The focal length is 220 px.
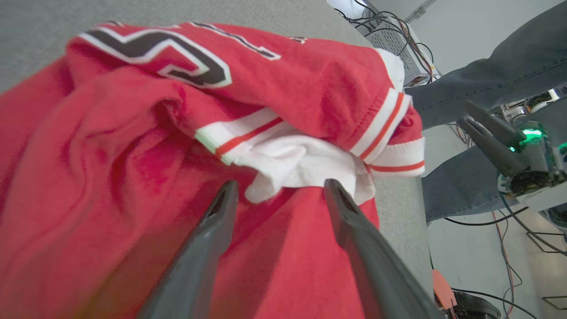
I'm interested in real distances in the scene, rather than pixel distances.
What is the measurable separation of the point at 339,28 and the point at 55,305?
0.350 m

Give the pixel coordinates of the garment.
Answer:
[110, 177]

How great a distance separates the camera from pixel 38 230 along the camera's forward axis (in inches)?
3.01

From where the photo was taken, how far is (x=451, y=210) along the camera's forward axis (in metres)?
0.571

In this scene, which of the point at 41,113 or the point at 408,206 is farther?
the point at 408,206

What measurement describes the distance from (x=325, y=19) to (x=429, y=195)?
561mm

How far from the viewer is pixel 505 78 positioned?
571 millimetres

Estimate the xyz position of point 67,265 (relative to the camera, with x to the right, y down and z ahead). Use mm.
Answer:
(-83, 44, 81)

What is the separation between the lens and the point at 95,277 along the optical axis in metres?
0.085

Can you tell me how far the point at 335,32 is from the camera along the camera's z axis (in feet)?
0.915

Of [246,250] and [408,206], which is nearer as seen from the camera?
[246,250]

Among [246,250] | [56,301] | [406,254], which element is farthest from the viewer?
[406,254]

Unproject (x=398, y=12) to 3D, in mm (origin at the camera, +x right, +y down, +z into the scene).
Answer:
(592, -713, 1090)

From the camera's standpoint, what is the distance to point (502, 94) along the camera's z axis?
1.948 ft

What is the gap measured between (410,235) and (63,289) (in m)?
0.266

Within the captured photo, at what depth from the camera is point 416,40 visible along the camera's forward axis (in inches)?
41.04

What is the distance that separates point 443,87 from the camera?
70.2 centimetres
